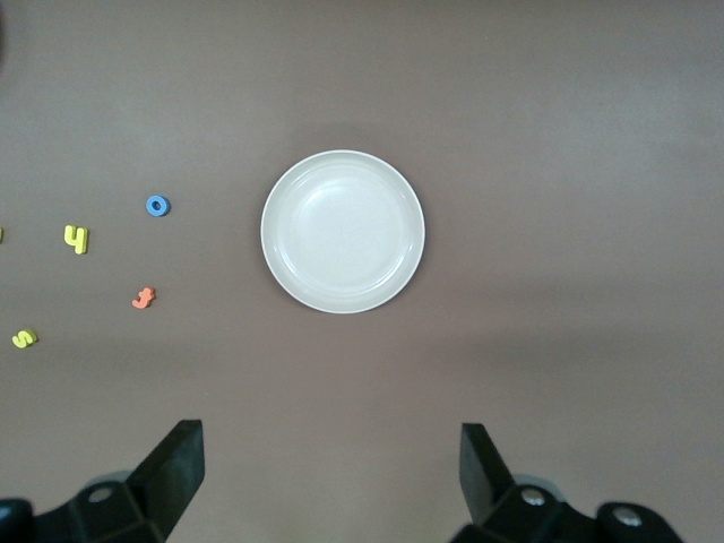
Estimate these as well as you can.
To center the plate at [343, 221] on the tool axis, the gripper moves 1.2 cm left and 8.0 cm up.
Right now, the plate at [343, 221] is 40.3 cm from the gripper tips.
